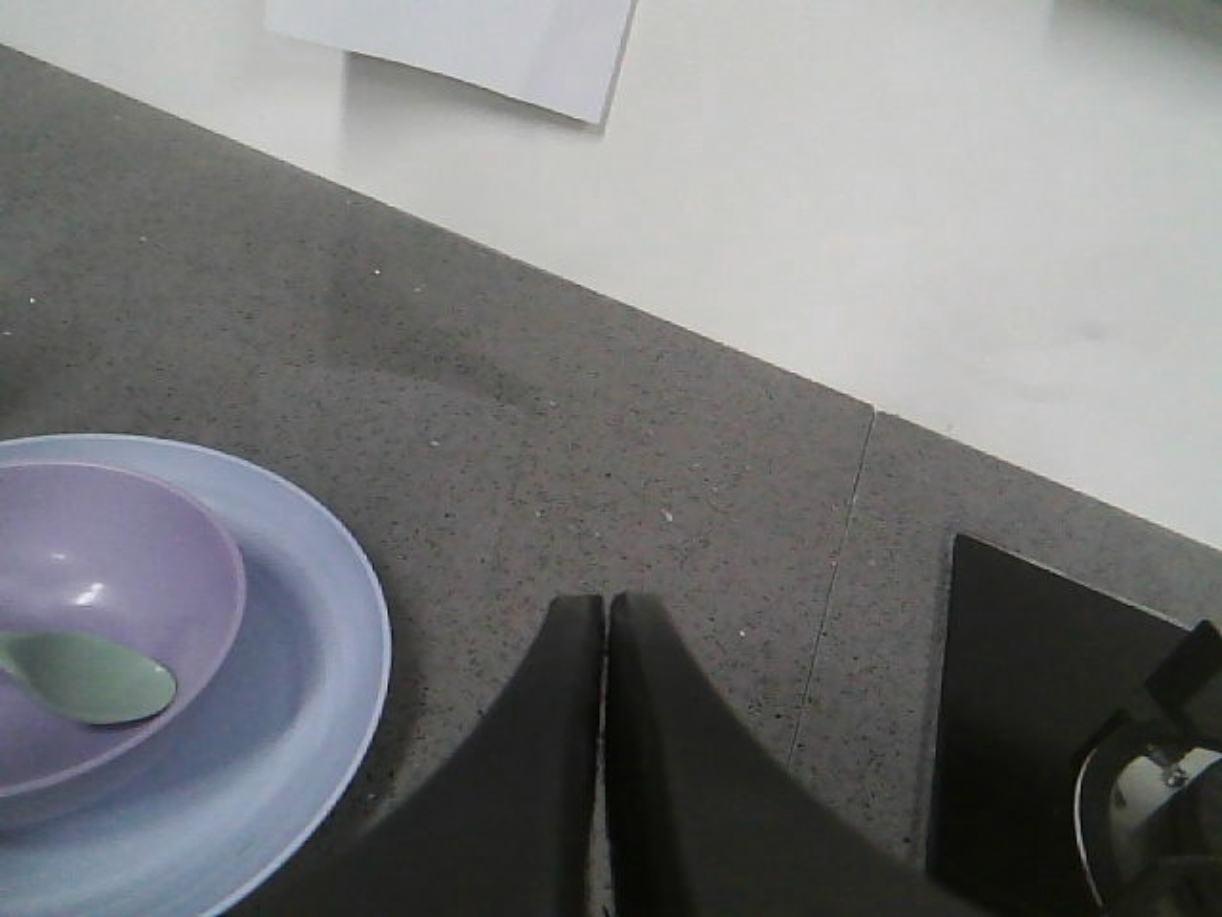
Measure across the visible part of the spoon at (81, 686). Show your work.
Physical size ≈ 3.0 cm
Edge pixels: (74, 719), (94, 636)
Apparent size = sqrt((94 - 74)^2 + (719 - 636)^2) = 85 px
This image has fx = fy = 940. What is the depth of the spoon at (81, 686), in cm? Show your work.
Depth = focal length * physical size / apparent size = 940 * 3.0 / 85 = 33.2 cm
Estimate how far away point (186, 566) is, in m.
0.360
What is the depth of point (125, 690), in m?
0.335
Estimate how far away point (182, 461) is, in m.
0.411
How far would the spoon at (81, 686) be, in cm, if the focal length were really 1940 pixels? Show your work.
Depth = focal length * physical size / apparent size = 1940 * 3.0 / 85 = 68.5 cm
